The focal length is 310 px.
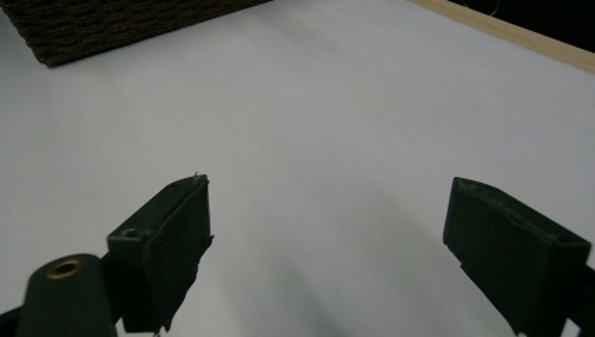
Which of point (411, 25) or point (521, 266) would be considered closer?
point (521, 266)

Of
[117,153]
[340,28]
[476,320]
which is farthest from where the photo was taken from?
[340,28]

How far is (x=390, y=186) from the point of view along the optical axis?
21.1 cm

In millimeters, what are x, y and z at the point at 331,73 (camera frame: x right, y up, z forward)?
(35, 94, 304)

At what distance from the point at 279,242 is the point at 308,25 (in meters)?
0.290

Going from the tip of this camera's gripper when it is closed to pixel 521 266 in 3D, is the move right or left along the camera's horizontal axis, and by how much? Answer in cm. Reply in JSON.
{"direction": "right", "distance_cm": 4.3}

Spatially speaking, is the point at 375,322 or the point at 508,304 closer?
the point at 508,304

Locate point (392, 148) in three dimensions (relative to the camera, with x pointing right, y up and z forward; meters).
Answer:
(0.073, 0.016, 0.235)

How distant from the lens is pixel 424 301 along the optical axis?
16.1cm

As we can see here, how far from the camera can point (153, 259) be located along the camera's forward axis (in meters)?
0.064

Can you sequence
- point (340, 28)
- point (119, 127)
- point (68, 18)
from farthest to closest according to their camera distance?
point (340, 28) → point (68, 18) → point (119, 127)

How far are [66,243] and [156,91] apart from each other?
15.7cm

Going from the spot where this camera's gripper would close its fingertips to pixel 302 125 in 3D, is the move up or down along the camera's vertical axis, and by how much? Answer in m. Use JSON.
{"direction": "up", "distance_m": 0.042}

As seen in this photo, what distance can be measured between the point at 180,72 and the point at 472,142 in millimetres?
279

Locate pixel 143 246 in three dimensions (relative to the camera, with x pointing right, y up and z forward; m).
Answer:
(-0.031, -0.016, 0.062)

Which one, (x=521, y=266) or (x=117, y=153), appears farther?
(x=117, y=153)

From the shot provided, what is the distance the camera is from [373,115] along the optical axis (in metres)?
0.261

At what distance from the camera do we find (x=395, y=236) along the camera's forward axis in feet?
0.609

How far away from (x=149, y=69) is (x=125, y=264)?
306mm

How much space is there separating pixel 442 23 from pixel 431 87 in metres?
0.143

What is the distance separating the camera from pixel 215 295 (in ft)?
0.542

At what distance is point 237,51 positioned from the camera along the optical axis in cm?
33.6

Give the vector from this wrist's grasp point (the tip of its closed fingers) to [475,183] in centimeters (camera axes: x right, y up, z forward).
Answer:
(4.3, 0.2, -2.4)

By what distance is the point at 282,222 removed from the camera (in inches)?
7.65

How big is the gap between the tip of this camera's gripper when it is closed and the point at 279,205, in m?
0.094

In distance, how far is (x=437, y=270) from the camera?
0.171 m

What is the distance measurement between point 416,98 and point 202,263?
8.81 inches
